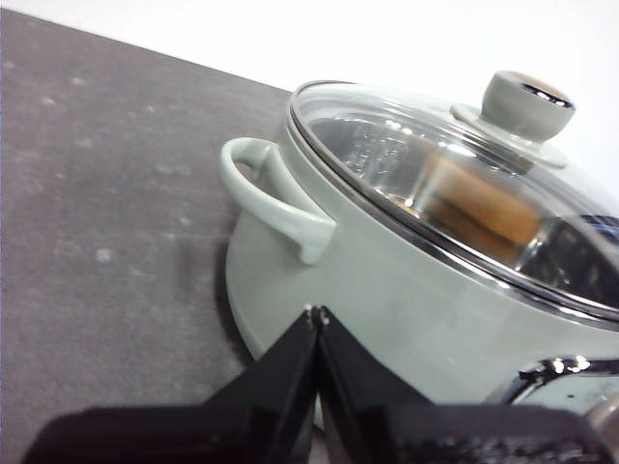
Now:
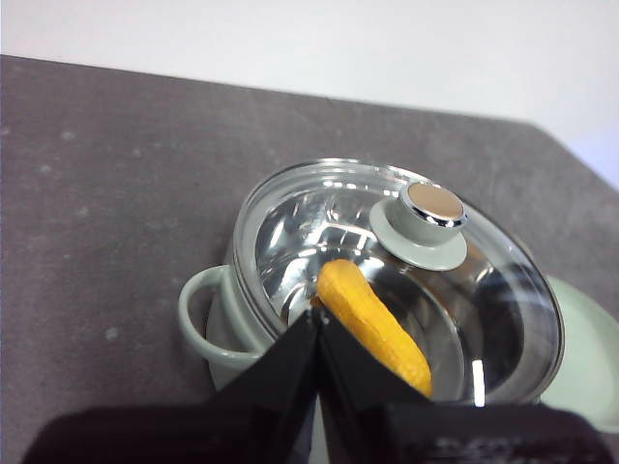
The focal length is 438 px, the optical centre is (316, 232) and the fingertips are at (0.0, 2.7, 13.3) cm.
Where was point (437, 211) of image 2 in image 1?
[544, 90]
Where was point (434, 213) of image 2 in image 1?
[542, 90]
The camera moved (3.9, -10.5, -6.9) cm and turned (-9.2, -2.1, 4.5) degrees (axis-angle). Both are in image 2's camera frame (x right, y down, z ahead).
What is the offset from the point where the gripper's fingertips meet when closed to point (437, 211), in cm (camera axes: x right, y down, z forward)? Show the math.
Same point in image 1: (544, 90)
Lens distortion: small
With the camera's turn undone = (544, 90) rotated by (9.2, 2.1, -4.5) degrees = (567, -17)
Disparity in y = -17 - 211 = -228 px
Pixels from centre = -17 - 232 = -249 px
Depth = (focal length × move down - pixels from centre × move ahead) / disparity = (438 × (-10.5) - (-249) × (-6.9)) / (-228) = (-4599 - 1718.1) / (-228) = -6317.1 / (-228) = 27.7 cm
Right of the camera = (x - centre x) × depth / focal length = (437 - 316) × 27.7 / 438 = 7.7 cm
Down from the camera = (y - centre y) × depth / focal length = (211 - 232) × 27.7 / 438 = -1.3 cm
Offset = (right, down, depth) - fingertips = (7.7, -1.3, 27.7) - (0.0, 2.7, 13.3) = (7.7, -4.0, 14.4) cm
Would the fingertips close on that exact spot? no
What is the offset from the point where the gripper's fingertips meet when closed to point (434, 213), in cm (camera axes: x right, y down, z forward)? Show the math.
Same point in image 1: (542, 90)
Lens distortion: small
With the camera's turn undone = (542, 90) rotated by (9.2, 2.1, -4.5) degrees = (564, -17)
Disparity in y = -17 - 213 = -230 px
Pixels from centre = -17 - 232 = -249 px
Depth = (focal length × move down - pixels from centre × move ahead) / disparity = (438 × (-10.5) - (-249) × (-6.9)) / (-230) = (-4599 - 1718.1) / (-230) = -6317.1 / (-230) = 27.5 cm
Right of the camera = (x - centre x) × depth / focal length = (434 - 316) × 27.5 / 438 = 7.4 cm
Down from the camera = (y - centre y) × depth / focal length = (213 - 232) × 27.5 / 438 = -1.2 cm
Offset = (right, down, depth) - fingertips = (7.4, -1.2, 27.5) - (0.0, 2.7, 13.3) = (7.4, -3.9, 14.2) cm
Would the fingertips close on that exact spot? no
